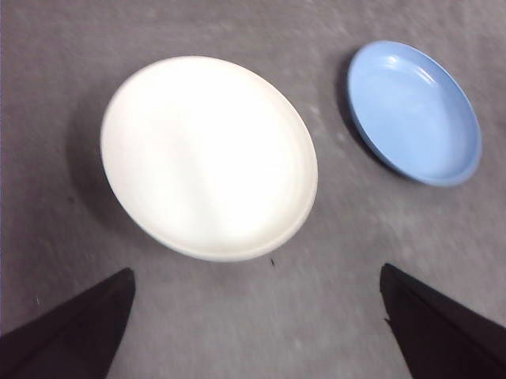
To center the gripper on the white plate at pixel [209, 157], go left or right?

left

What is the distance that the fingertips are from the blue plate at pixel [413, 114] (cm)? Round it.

about 44 centimetres

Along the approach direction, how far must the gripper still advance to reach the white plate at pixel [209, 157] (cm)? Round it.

about 24 centimetres

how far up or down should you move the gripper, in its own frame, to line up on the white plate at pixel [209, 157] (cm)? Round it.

2 centimetres down

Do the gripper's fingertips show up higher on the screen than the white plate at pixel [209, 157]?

no

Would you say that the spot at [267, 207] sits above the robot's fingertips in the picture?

yes

